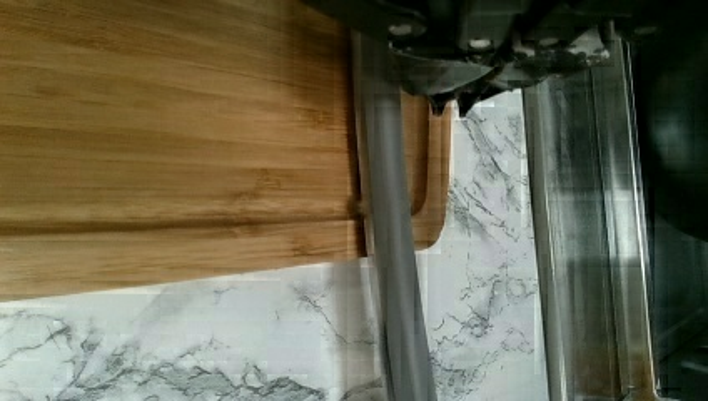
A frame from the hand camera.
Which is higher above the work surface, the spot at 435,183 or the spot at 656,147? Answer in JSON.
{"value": "spot at 656,147"}

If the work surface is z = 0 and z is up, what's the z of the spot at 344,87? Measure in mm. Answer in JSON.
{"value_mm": 20}

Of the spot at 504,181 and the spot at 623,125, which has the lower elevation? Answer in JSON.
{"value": "spot at 504,181"}

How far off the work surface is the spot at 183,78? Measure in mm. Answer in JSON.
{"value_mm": 20}

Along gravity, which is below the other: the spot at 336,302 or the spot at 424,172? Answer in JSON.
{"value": "spot at 336,302"}

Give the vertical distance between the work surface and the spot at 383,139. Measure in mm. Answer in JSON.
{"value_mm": 35}

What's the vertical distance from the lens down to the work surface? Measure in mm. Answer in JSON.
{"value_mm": 162}

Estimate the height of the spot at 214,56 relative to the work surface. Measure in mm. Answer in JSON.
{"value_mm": 20}

